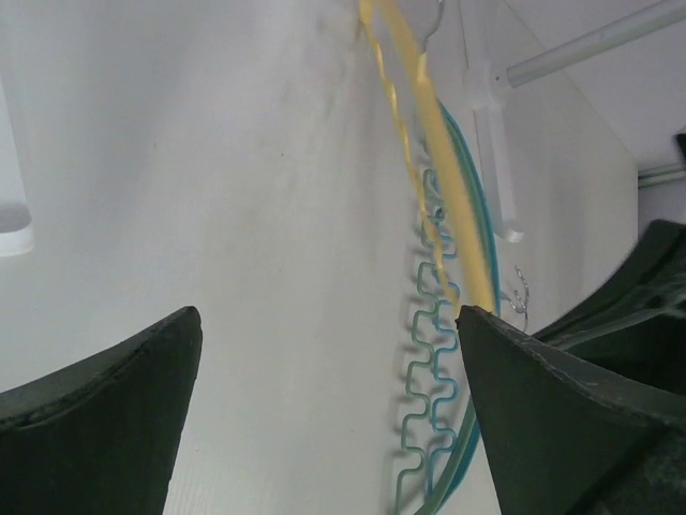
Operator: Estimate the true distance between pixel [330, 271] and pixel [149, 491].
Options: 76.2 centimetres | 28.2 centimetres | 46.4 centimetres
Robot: 28.2 centimetres
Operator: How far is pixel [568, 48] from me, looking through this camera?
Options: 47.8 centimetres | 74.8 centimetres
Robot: 47.8 centimetres
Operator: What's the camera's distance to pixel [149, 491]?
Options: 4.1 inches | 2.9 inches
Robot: 4.1 inches
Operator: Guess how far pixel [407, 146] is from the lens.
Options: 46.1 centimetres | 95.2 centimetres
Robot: 46.1 centimetres
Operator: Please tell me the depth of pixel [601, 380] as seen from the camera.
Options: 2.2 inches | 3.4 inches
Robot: 3.4 inches
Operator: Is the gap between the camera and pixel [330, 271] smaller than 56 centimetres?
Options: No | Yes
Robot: Yes
